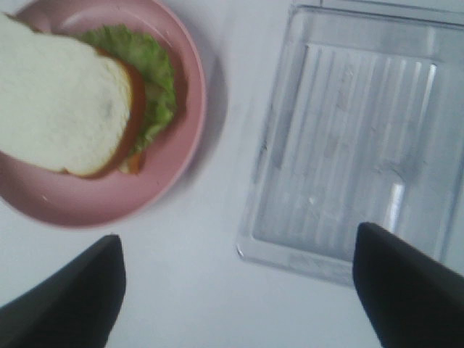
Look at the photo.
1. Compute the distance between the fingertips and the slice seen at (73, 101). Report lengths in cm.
20.3 cm
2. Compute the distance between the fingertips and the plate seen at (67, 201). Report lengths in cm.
23.8 cm
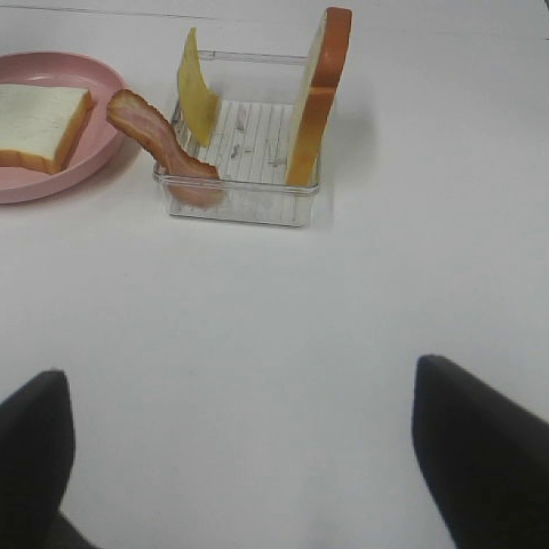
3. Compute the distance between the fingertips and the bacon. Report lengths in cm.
36.5 cm
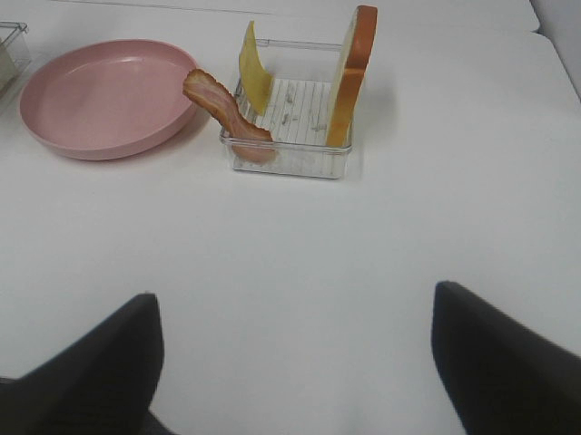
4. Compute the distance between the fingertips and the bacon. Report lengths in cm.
36.4 cm
